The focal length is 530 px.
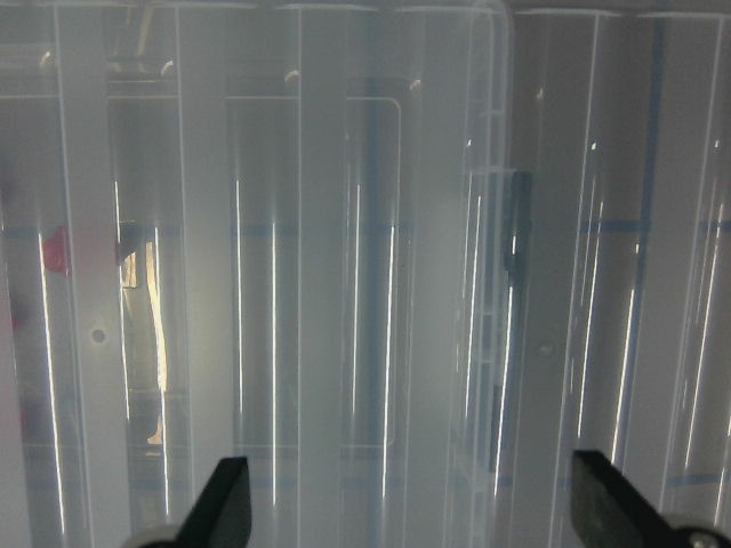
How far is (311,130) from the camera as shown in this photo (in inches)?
17.39

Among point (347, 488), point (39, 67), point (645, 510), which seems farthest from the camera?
point (347, 488)

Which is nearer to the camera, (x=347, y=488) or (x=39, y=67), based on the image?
(x=39, y=67)

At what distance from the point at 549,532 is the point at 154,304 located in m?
0.427

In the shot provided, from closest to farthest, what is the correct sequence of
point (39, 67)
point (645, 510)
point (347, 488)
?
point (645, 510)
point (39, 67)
point (347, 488)

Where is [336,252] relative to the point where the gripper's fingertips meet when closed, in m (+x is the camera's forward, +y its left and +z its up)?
(0.299, 0.039, 0.076)

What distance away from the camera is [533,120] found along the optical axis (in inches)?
17.59

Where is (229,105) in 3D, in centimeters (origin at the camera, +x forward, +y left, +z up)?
(43.7, 11.4, 13.9)

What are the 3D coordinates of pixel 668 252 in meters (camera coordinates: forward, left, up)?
(0.468, -0.265, 0.019)

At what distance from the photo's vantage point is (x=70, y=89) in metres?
0.430

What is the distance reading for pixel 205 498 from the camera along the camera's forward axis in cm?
12.2

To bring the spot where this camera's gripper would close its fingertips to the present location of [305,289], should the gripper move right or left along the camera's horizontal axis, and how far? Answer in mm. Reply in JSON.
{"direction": "left", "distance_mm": 66}

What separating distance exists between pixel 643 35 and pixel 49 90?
0.489 metres

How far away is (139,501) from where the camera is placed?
1.620 ft

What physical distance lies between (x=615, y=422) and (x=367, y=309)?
0.838 ft

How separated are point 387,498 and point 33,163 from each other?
428 mm

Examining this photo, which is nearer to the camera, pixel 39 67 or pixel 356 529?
pixel 39 67

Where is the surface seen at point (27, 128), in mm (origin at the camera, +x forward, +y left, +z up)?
(435, 280, 120)

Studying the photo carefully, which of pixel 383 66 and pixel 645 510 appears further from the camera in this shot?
pixel 383 66

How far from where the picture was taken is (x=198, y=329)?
46.8cm

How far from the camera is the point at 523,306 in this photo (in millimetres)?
474

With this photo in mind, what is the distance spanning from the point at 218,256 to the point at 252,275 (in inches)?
1.32

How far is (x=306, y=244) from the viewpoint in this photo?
458 mm

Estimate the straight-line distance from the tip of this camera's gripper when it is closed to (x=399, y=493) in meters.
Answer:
0.371

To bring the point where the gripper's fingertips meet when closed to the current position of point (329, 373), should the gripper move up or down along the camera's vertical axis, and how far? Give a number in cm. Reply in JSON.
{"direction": "down", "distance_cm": 3.2}

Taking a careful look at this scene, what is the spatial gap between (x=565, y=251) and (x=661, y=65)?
0.564 feet

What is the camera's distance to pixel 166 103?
435 millimetres
